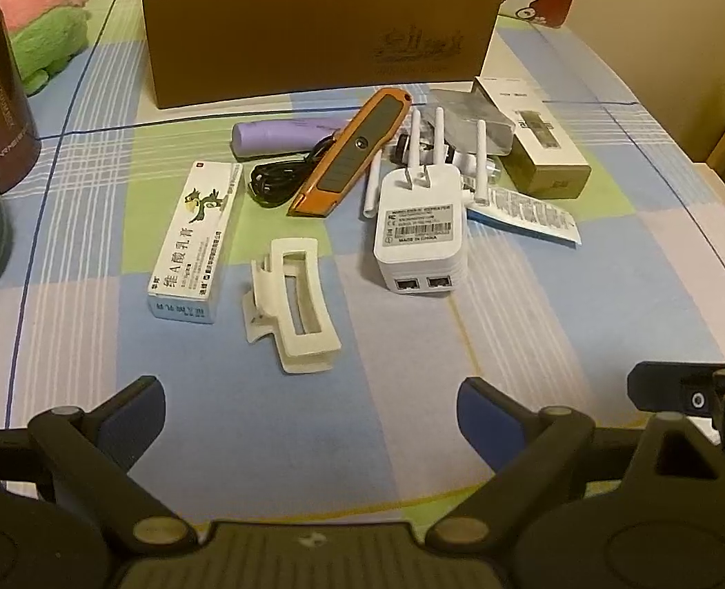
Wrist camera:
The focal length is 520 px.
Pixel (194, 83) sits 0.410 m from the camera.
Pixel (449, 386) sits 0.311 m from the camera.
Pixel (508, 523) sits 0.065 m from the camera.
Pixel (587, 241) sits 0.402 m from the camera.
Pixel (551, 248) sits 0.391 m from the camera.
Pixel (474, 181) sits 0.390 m from the camera.
